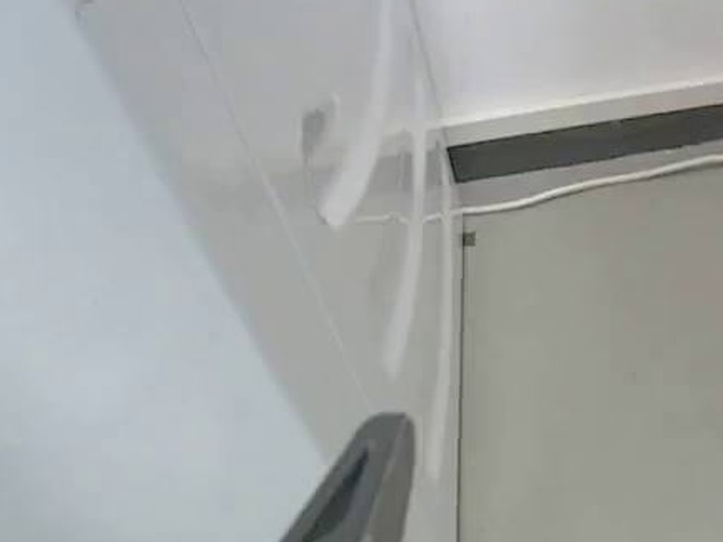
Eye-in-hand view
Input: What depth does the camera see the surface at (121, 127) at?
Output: approximately 9.6 in
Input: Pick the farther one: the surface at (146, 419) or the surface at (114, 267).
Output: the surface at (146, 419)
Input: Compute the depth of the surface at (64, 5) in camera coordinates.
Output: approximately 8.8 in
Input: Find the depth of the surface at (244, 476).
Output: approximately 13.5 in
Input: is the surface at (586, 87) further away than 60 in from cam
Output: no
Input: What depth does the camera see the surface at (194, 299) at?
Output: approximately 11.0 in
